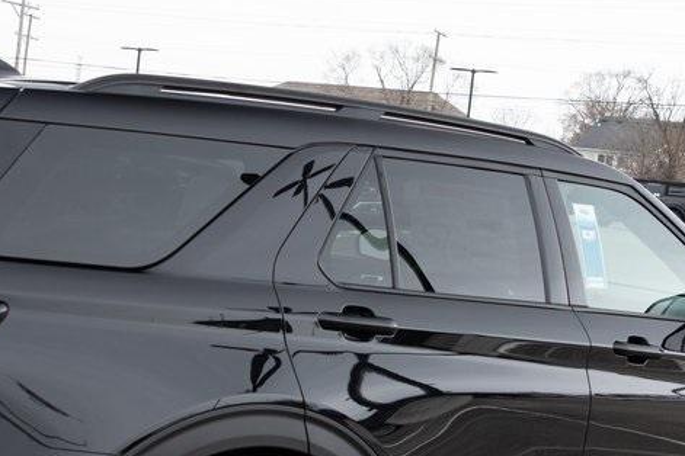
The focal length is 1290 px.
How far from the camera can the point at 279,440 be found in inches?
124

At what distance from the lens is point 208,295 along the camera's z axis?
3.11 meters

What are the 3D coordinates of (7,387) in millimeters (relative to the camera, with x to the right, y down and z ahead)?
(-731, 347, 2772)

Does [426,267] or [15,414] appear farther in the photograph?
[426,267]

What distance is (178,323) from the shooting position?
3.03 meters

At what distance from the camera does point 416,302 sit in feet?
11.6

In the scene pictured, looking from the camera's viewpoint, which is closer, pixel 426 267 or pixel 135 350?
pixel 135 350

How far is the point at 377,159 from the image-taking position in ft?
11.9

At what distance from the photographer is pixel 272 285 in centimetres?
324

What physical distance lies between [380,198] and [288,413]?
729mm

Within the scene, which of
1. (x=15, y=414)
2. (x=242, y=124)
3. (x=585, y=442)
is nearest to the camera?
(x=15, y=414)

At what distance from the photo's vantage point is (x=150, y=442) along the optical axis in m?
2.92

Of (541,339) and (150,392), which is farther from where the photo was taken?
(541,339)

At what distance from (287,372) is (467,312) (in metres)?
0.69

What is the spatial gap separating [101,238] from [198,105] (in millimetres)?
483

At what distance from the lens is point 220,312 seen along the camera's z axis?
3111 millimetres

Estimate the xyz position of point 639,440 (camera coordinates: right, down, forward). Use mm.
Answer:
(953, 686, 4143)

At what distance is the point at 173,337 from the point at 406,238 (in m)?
0.86

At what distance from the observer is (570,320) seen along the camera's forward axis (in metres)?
3.96

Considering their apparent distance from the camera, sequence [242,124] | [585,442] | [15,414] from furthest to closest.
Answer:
[585,442], [242,124], [15,414]

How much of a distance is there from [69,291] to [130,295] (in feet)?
0.49

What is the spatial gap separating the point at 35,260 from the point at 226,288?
48 cm

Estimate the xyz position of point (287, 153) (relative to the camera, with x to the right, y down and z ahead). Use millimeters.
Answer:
(-147, -196, 3422)
